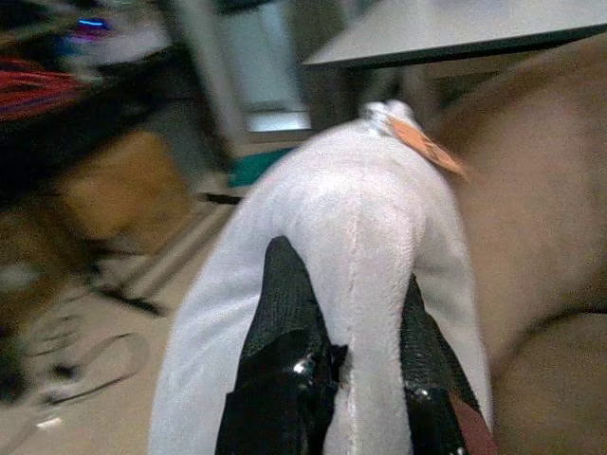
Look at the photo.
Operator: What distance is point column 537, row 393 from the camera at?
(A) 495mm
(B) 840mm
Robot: (A) 495mm
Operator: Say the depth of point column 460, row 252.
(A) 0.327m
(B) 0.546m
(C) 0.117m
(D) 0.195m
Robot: (C) 0.117m
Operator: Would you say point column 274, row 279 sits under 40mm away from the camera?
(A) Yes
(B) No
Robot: (B) No
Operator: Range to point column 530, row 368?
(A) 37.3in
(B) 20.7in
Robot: (B) 20.7in
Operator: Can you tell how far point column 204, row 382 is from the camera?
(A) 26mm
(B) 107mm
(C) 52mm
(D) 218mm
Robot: (B) 107mm
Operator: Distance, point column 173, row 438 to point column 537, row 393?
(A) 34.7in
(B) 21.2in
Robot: (B) 21.2in
